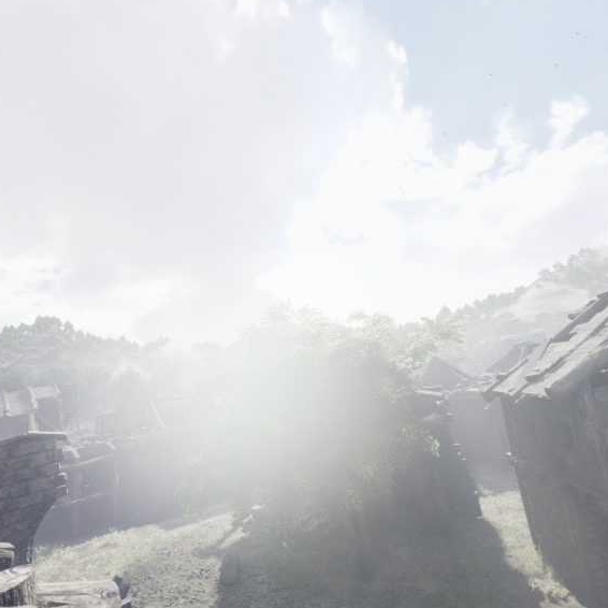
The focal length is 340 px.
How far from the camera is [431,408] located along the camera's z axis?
671 inches

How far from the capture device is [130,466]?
86.7 feet

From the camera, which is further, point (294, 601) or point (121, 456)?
point (121, 456)

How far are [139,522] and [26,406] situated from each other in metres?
21.3

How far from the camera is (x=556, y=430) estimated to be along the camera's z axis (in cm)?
1152

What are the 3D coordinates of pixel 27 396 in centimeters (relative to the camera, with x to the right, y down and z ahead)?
(-3008, 1027, 3607)

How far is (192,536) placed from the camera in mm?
19384

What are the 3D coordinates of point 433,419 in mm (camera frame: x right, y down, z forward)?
(5977, 5451, 15959)

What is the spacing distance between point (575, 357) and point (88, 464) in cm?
2808

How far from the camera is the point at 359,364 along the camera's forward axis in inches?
484

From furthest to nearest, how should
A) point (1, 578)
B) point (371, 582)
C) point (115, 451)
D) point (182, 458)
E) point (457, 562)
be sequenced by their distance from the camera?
point (182, 458), point (115, 451), point (457, 562), point (371, 582), point (1, 578)

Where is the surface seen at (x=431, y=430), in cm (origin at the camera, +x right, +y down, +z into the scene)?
(627, 634, 1699)

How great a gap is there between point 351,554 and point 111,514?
58.0 ft

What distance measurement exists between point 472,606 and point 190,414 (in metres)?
31.1

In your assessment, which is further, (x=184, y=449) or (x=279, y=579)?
(x=184, y=449)

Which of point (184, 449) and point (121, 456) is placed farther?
point (184, 449)

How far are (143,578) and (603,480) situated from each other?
1793 centimetres

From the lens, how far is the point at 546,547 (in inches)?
508

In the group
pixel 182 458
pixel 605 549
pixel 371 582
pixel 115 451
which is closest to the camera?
pixel 605 549

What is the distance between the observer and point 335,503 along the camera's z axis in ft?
44.5

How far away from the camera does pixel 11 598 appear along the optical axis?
281 cm

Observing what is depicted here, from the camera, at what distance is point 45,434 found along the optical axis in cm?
1201

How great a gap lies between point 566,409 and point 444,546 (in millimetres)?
8861
